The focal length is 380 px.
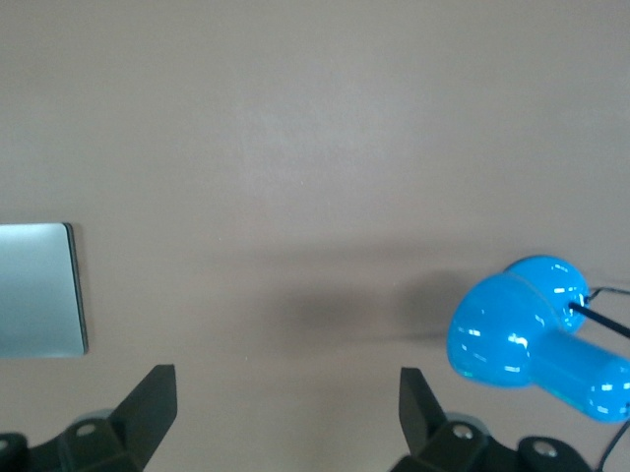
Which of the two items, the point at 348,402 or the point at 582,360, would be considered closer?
the point at 582,360

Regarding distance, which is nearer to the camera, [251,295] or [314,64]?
[314,64]

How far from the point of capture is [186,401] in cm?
60.7

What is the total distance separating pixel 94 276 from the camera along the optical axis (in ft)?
1.918

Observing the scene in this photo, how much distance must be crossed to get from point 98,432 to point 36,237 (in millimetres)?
594

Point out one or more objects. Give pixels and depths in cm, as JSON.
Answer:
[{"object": "blue lamp", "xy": [532, 335], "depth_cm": 32.7}, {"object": "laptop", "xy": [40, 291], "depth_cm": 58.3}]

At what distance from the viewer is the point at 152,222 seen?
22.44 inches

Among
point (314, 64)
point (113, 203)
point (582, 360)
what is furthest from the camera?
point (113, 203)

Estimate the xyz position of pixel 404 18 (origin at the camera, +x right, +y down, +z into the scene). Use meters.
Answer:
(0.119, -0.301, 0.518)

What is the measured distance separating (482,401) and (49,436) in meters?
0.706

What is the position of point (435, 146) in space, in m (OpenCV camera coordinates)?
(0.168, -0.130, 0.541)

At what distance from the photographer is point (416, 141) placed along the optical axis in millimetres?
541

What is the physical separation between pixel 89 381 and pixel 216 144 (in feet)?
1.420

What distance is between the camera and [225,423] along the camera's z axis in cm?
61.0

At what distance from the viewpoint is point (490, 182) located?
0.545 meters

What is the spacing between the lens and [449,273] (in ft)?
1.857

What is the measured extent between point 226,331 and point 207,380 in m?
0.088

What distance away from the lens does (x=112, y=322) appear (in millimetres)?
593
